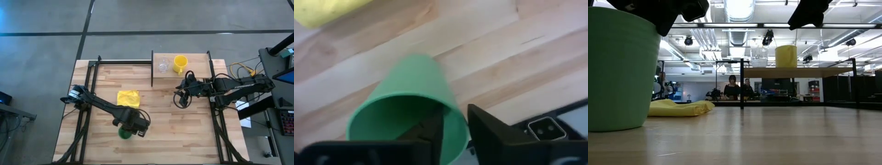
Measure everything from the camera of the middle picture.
[request] Please compare the green cup seen at 409,92 and the spot at 302,123 and say which is nearer to the camera.
[reply] the green cup seen at 409,92
[request] Of the spot at 459,150 and the spot at 386,43, which lies nearer to the camera?
[reply] the spot at 459,150
[request] Between the spot at 459,150 and the green cup seen at 409,92, what's the distance?
[reply] 3 in
[request] So is the rim wall seen at 459,130 further from the camera than 7 in, would you say? Yes or no?
[reply] no
[request] Please report the distance between the lens and the spot at 411,74.
[reply] 5 in
[request] Please tell me the depth of the spot at 511,98 as seen from the camera.
[reply] 10 in
[request] Range to the spot at 430,47?
[reply] 8 in
